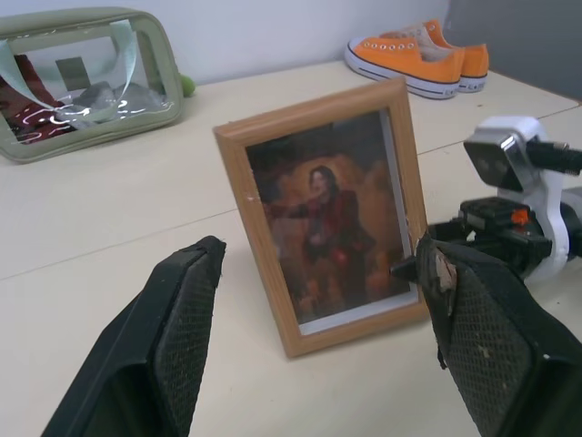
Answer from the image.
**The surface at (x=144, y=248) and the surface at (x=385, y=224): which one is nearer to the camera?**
Of the surface at (x=144, y=248) and the surface at (x=385, y=224), the one in front from the camera's view is the surface at (x=385, y=224).

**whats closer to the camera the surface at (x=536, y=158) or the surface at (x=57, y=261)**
Of the surface at (x=536, y=158) and the surface at (x=57, y=261), the camera is closer to the surface at (x=536, y=158).

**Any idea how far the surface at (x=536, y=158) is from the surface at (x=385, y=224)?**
Straight-line distance, the surface at (x=536, y=158) to the surface at (x=385, y=224): 9.7 cm.

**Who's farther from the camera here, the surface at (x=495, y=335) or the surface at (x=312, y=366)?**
Out of the surface at (x=495, y=335) and the surface at (x=312, y=366), the one further from the camera is the surface at (x=312, y=366).

